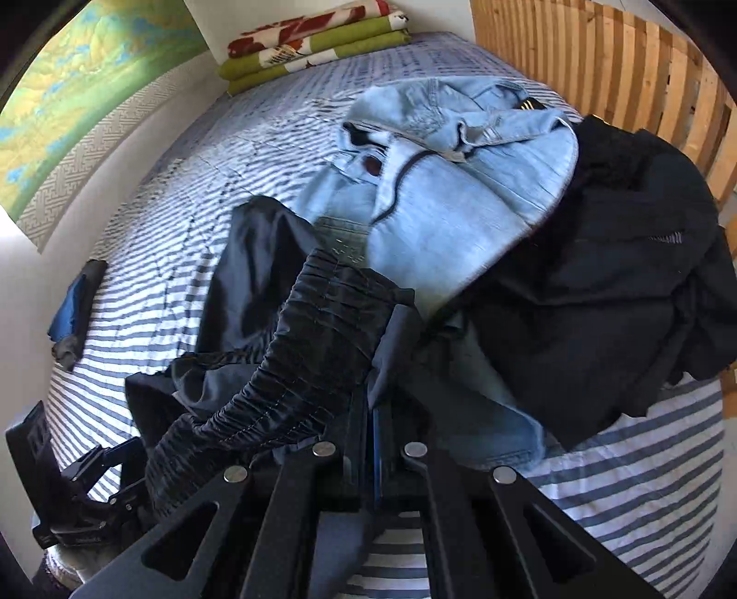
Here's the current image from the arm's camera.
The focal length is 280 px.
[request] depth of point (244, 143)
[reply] 20.2 inches
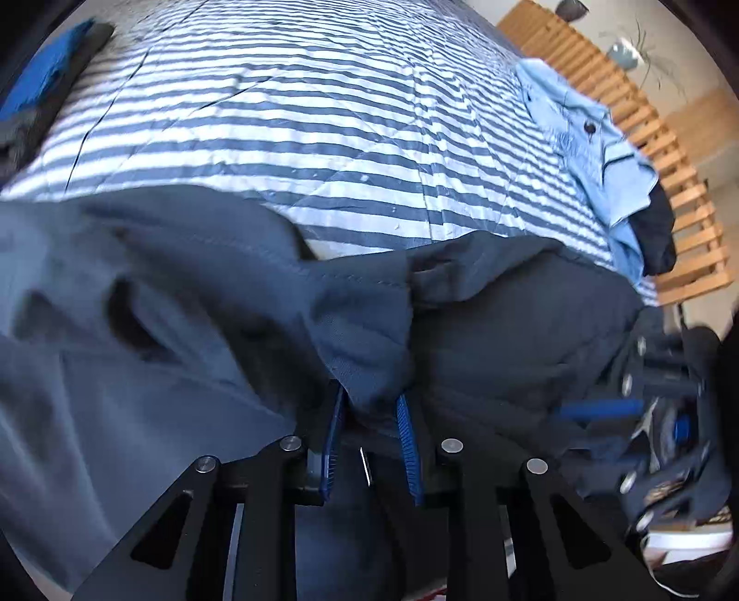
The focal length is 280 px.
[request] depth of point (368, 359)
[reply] 4.4 inches
